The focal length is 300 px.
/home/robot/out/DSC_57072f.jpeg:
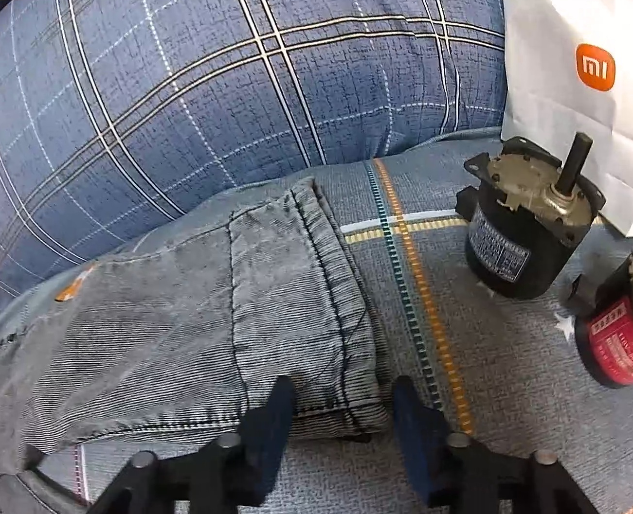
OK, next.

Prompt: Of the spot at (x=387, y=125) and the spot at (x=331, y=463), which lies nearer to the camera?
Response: the spot at (x=331, y=463)

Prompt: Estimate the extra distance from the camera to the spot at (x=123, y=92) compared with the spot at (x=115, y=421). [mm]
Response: 60 mm

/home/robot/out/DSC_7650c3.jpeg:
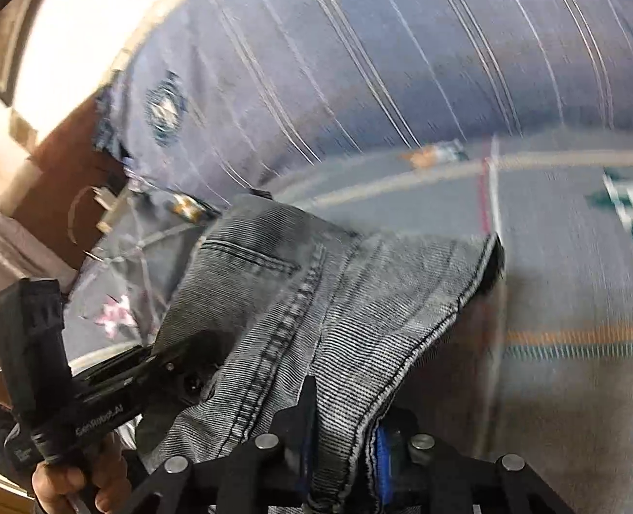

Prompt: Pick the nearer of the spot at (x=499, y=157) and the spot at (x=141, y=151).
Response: the spot at (x=499, y=157)

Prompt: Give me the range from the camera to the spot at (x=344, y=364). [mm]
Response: 110 mm

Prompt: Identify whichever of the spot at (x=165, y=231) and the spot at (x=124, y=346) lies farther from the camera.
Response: the spot at (x=165, y=231)

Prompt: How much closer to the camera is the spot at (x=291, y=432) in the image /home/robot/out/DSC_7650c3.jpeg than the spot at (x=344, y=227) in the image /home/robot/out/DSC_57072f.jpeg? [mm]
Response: 86 mm

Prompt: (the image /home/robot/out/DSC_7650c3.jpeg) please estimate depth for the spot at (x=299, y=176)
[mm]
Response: 463 mm

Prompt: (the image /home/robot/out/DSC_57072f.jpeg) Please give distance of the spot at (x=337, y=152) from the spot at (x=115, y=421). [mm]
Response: 244 mm

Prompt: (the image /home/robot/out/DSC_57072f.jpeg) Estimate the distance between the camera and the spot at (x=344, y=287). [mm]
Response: 137 mm

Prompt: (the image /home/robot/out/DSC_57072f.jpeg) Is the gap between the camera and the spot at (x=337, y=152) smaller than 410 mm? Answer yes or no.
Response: yes

